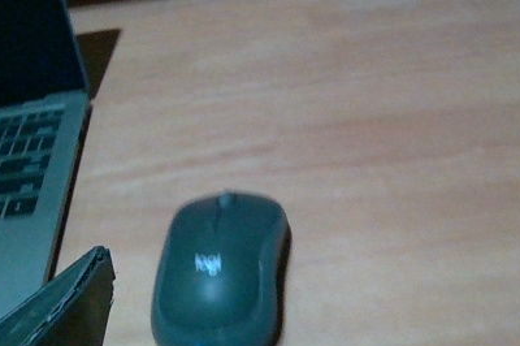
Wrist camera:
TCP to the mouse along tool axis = 86 millimetres
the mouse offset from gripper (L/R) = left by 33 millimetres
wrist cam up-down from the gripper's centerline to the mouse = down by 88 millimetres
